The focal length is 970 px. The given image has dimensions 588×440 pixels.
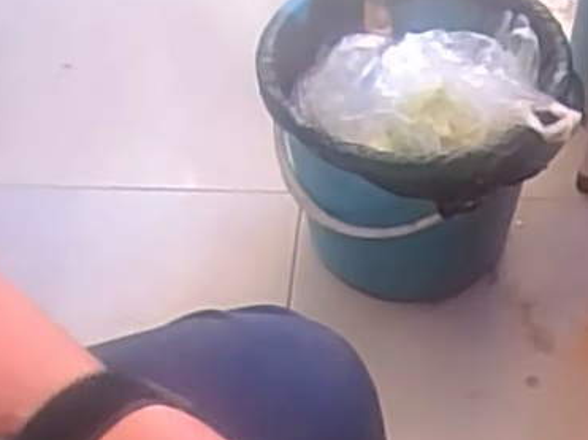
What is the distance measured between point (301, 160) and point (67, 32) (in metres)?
0.646

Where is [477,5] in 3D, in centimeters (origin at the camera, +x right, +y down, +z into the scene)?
(18.5, -21.5, 96.5)

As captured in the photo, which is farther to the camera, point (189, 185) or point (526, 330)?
point (189, 185)

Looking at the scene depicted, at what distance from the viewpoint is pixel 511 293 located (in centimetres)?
101.4

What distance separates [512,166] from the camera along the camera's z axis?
2.681 feet

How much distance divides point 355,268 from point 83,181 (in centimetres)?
34.8

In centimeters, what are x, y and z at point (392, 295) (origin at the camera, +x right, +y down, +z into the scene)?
(10.8, 8.2, 105.5)

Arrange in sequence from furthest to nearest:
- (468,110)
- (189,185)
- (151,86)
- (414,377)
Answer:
(151,86), (189,185), (414,377), (468,110)

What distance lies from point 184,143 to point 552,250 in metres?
0.463

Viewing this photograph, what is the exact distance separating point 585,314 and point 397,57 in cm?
33.2

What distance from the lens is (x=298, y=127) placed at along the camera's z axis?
855mm

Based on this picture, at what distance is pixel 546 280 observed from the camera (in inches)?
40.53

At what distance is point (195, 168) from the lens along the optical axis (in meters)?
1.171

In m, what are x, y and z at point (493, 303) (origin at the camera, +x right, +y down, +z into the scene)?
(0.209, 0.087, 1.003)

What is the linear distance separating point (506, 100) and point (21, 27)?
79.0 cm

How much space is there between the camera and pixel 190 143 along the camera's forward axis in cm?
120.4

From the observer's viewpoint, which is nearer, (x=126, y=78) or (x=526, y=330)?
(x=526, y=330)

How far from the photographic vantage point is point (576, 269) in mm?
1030

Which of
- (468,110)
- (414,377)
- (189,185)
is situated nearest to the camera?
(468,110)

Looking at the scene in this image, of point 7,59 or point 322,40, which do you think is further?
point 7,59

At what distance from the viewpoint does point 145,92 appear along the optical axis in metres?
1.286

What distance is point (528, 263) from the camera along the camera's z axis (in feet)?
3.457

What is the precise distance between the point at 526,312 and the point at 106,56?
69.0 centimetres
